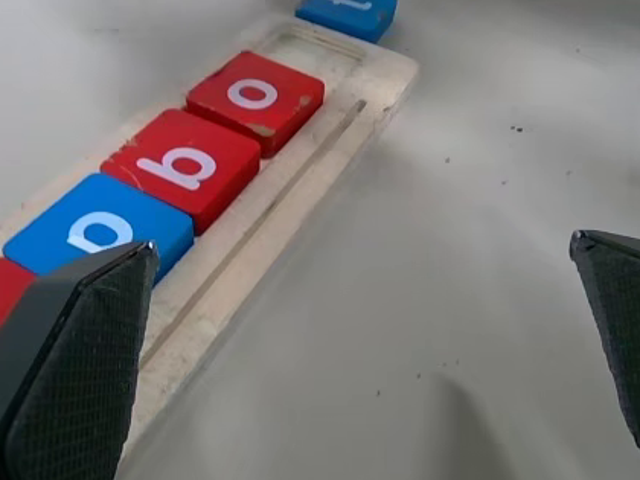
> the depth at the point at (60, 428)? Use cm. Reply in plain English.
The range from the camera to the point at (60, 428) is 6.7 centimeters.
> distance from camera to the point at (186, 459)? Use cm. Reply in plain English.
From where the picture was taken, the point at (186, 459) is about 11.6 centimeters away.
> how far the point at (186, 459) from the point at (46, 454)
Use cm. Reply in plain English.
Taking depth into account, the point at (186, 459) and the point at (46, 454) are 5.5 centimeters apart.
